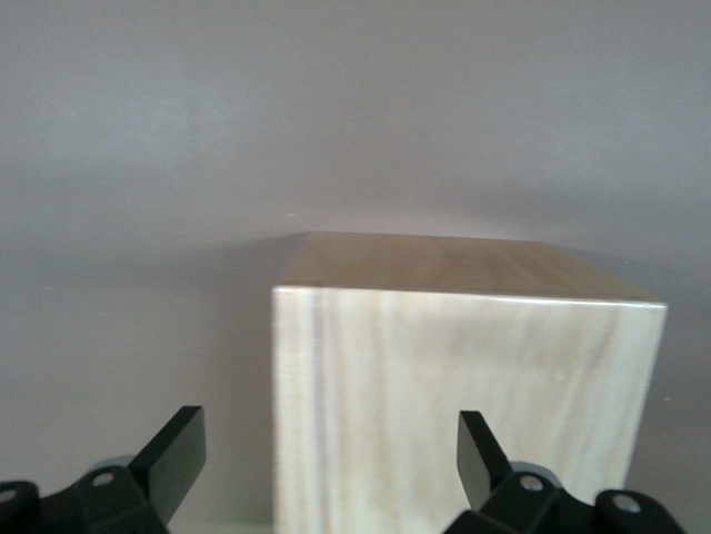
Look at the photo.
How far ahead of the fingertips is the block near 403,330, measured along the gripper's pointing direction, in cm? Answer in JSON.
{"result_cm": 12.5}
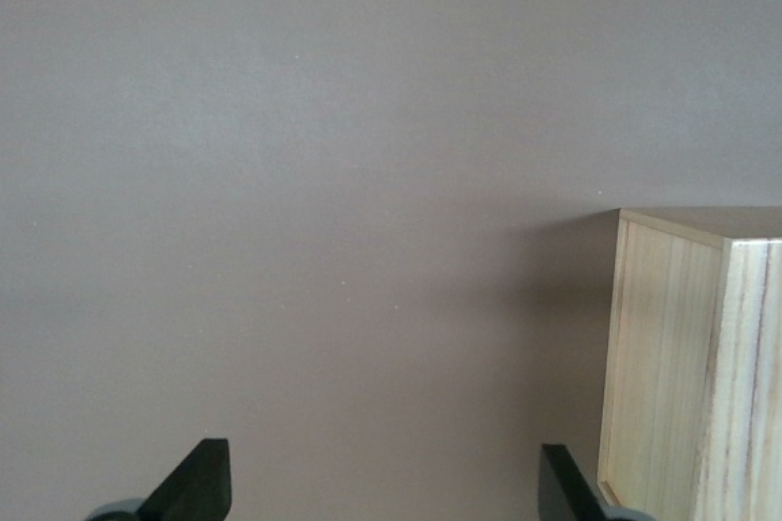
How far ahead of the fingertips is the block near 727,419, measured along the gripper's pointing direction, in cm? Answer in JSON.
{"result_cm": 24.2}
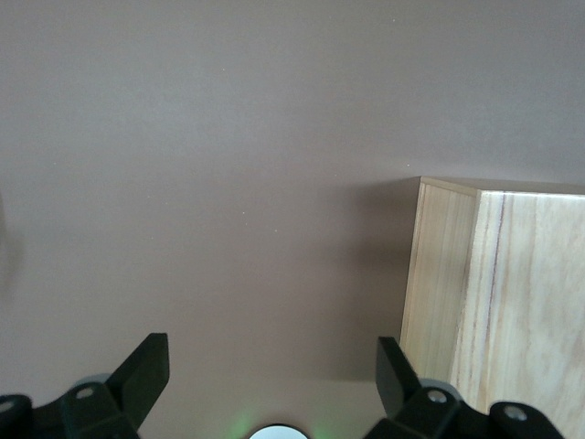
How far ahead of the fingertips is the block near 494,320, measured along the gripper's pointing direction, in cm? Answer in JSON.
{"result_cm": 27.8}
